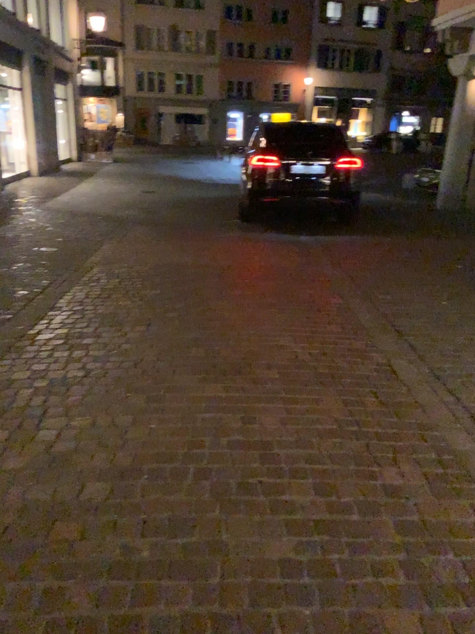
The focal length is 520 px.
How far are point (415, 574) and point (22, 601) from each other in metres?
1.28

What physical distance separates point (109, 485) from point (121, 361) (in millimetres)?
1252

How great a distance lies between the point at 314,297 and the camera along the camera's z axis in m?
4.71

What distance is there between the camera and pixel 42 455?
2.37 metres

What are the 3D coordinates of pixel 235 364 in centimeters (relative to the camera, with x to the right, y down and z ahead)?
(-1, 34, 331)

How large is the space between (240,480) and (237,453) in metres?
0.20

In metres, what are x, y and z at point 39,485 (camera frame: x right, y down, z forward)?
(-0.81, 0.72, 2.16)

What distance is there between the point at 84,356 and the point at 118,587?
192cm

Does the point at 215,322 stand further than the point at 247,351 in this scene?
Yes

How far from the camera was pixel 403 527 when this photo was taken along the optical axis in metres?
1.98

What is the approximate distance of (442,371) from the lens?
3.39 metres

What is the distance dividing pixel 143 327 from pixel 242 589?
247cm

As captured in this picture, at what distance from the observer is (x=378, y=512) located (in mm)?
2051

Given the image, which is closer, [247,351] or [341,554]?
[341,554]

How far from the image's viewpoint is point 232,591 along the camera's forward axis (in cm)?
167

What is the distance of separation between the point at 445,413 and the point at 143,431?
163 cm

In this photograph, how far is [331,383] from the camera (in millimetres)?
3119

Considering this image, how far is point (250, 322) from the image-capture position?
159 inches

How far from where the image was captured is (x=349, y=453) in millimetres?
2436

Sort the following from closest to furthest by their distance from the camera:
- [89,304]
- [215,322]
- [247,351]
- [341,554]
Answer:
[341,554], [247,351], [215,322], [89,304]

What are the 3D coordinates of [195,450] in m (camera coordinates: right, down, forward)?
(-0.19, 0.65, 2.41)

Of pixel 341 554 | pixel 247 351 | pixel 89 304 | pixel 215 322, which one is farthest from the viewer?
pixel 89 304
